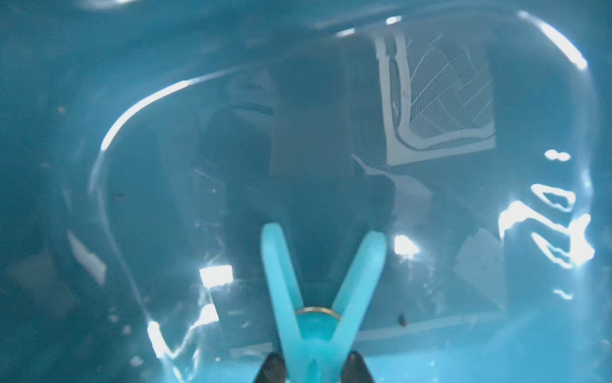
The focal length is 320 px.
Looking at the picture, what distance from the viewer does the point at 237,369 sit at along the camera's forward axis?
111 millimetres

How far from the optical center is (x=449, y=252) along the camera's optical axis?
0.091 m

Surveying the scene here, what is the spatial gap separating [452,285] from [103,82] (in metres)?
0.104

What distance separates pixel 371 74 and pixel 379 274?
55mm

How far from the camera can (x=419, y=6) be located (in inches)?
2.42

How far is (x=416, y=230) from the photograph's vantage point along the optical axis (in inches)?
3.48

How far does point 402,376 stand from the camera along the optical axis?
110mm

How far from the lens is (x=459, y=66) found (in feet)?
0.216

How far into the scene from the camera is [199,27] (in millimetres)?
64

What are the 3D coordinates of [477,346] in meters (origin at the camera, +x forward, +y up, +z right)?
(0.105, -0.047, 0.057)

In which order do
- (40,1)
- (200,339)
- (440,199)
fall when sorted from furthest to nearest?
(200,339)
(440,199)
(40,1)

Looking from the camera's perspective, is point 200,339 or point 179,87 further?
point 200,339

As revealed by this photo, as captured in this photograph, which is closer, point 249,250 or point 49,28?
point 49,28

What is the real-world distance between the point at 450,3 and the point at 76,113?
0.083 meters

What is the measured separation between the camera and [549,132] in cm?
7.2

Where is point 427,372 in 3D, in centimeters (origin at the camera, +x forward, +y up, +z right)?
(10.9, -5.7, 4.2)

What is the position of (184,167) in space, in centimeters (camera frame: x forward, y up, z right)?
(8.0, 0.6, -3.0)

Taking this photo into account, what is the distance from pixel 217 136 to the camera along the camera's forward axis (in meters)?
0.076

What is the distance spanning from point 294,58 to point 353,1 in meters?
0.016

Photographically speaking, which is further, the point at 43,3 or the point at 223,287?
the point at 223,287

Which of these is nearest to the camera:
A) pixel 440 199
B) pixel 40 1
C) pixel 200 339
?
pixel 40 1
